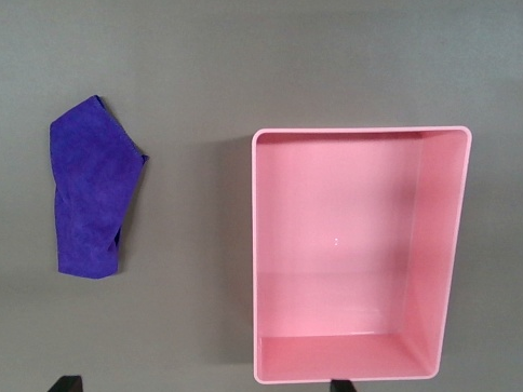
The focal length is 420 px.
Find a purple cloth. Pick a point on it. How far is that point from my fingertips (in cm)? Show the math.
Where the fingertips would meet: at (210, 387), depth ≈ 16.4 cm
Purple cloth: at (97, 163), depth ≈ 53.7 cm
Ahead = object depth - fingertip depth = 53.7 - 16.4 = 37.3 cm
Right of the fingertips ≈ -17.0 cm
Down from the fingertips ≈ -15.2 cm
Distance = √(ahead² + right² + down²) = √(37.3² + (-17.0)² + (-15.2)²) = 43.7 cm
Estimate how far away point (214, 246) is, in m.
0.589
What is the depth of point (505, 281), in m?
0.611
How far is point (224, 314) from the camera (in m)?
0.619
